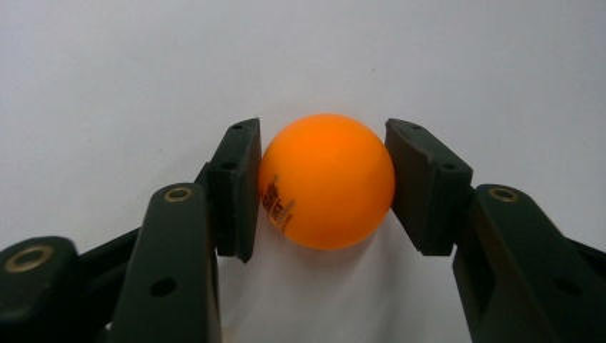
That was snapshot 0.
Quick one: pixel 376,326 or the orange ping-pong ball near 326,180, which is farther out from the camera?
pixel 376,326
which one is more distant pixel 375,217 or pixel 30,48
pixel 30,48
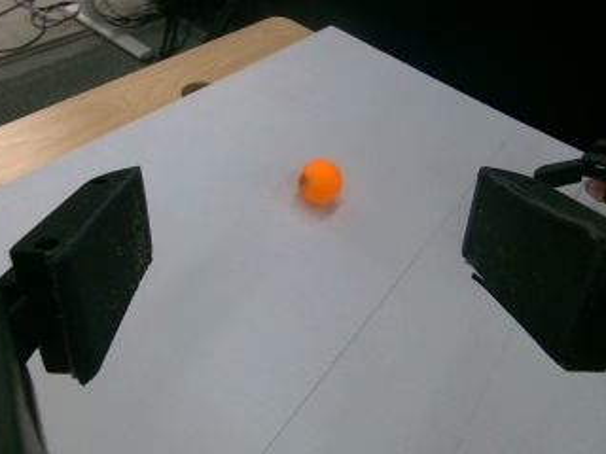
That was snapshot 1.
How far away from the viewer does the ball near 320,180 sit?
35 centimeters
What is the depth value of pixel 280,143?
43 centimeters
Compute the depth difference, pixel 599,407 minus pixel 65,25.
-148 centimeters
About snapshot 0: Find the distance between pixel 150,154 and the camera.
11 centimeters
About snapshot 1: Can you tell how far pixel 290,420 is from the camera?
26 centimeters
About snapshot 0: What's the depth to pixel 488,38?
15 centimeters
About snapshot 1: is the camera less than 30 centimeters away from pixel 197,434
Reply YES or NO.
YES
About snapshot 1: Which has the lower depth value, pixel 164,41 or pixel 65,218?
pixel 65,218
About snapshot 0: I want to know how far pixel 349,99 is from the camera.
13 centimeters
